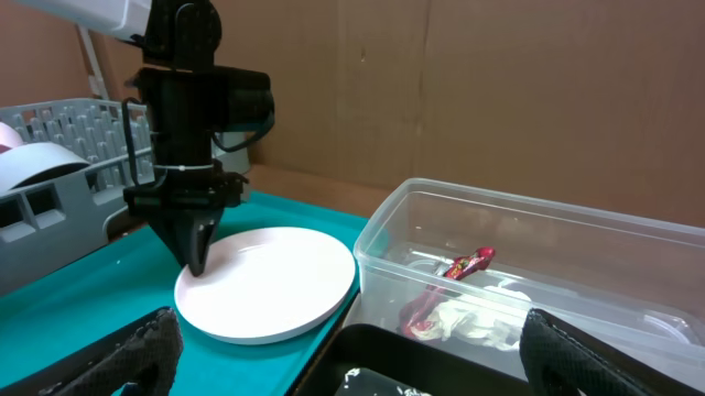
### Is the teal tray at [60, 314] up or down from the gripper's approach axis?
down

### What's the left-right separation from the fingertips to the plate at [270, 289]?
left 8 centimetres

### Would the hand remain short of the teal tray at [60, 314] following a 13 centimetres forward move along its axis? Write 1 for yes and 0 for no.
1

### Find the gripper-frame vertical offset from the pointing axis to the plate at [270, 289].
down 17 centimetres

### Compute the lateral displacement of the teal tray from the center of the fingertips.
left 28 centimetres

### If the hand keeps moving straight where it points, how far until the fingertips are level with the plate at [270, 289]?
approximately 23 centimetres

